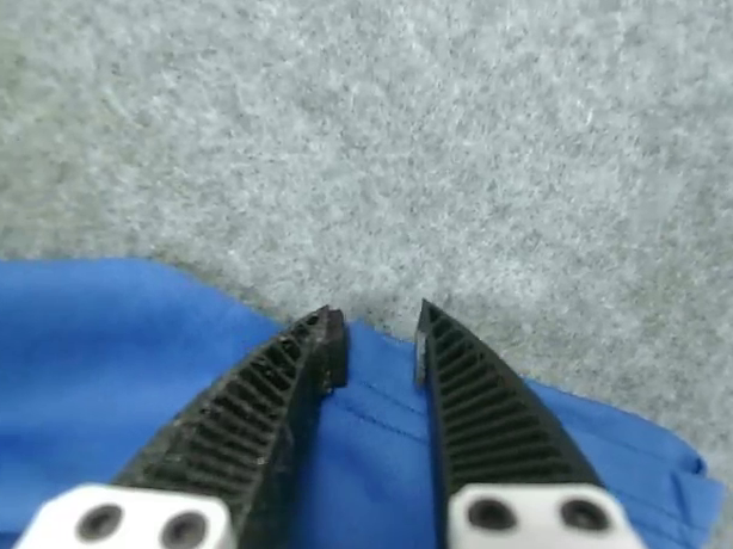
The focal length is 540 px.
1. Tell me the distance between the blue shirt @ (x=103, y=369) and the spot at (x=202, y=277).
0.029 meters
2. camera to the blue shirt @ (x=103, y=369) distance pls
0.120 meters
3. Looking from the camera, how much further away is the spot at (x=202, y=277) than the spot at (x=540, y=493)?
0.050 meters
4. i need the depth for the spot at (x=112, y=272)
0.118 meters
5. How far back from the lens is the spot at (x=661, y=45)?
0.135 meters
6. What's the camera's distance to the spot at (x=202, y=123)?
0.127 meters
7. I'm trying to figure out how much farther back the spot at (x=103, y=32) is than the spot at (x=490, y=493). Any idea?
0.046 meters
